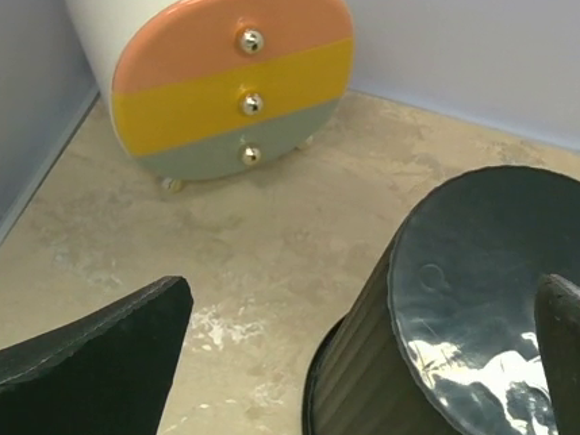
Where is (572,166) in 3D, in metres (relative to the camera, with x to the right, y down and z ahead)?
(0.364, -0.065, 0.701)

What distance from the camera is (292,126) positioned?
0.607 meters

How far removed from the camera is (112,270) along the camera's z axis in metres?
0.603

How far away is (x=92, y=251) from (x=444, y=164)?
0.398 meters

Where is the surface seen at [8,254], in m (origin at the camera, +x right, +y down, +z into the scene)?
(-0.263, 0.034, 0.610)

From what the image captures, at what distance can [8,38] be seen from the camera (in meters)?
0.598

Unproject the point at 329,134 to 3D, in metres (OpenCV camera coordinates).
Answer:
(0.049, -0.101, 0.706)

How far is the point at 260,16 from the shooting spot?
0.476m

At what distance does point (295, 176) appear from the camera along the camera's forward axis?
0.672 meters

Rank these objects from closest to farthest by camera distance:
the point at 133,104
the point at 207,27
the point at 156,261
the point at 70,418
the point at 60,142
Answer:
1. the point at 70,418
2. the point at 207,27
3. the point at 133,104
4. the point at 156,261
5. the point at 60,142

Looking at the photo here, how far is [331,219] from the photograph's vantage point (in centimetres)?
64.4

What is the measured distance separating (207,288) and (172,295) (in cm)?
46.0

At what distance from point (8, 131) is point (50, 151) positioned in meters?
0.057

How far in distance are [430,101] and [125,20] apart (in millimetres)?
408

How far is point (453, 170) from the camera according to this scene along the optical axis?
0.687 metres

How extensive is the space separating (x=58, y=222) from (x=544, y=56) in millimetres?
555

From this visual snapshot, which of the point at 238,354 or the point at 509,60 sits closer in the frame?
the point at 238,354

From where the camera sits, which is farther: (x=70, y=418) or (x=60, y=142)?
(x=60, y=142)

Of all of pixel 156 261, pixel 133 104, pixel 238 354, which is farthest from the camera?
pixel 156 261

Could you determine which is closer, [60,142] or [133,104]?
[133,104]

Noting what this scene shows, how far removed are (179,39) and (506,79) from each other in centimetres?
40.6

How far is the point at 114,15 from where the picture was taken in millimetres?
470

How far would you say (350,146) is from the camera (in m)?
0.698
